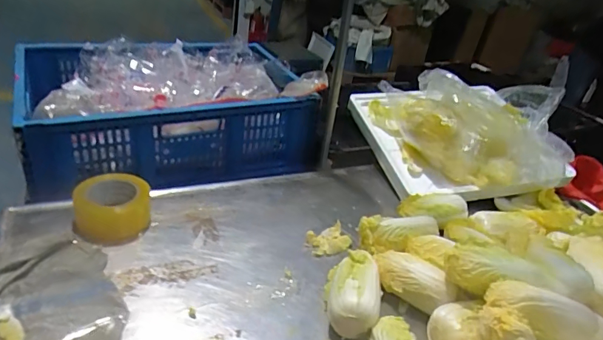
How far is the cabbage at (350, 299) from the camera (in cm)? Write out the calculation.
Endpoints: (353, 249), (353, 338)
Physical span ≈ 13.3 cm
Apparent span = 338 - 249 = 89 px
Focal length ≈ 440 px
Distance = focal length × physical span / apparent span = 440 × 13.3 / 89 = 65.8 cm
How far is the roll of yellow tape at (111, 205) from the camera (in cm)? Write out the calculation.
Endpoints: (73, 209), (150, 209)
Physical span ≈ 13.2 cm
Apparent span = 150 - 73 = 77 px
Distance = focal length × physical span / apparent span = 440 × 13.2 / 77 = 75.4 cm
